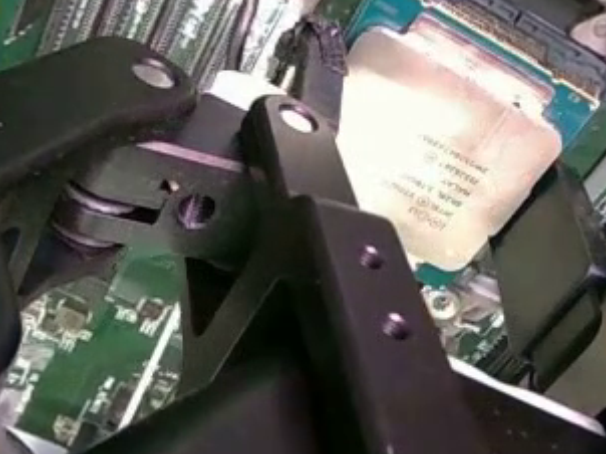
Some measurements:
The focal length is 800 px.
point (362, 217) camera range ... 9.4 cm
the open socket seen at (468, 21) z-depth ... 14.3 cm
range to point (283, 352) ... 8.3 cm
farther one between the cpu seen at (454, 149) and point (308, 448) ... The cpu seen at (454, 149)
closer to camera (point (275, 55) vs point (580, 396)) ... Point (580, 396)
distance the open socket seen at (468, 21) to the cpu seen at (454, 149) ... 2.4 cm
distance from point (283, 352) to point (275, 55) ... 8.6 cm
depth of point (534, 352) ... 13.5 cm
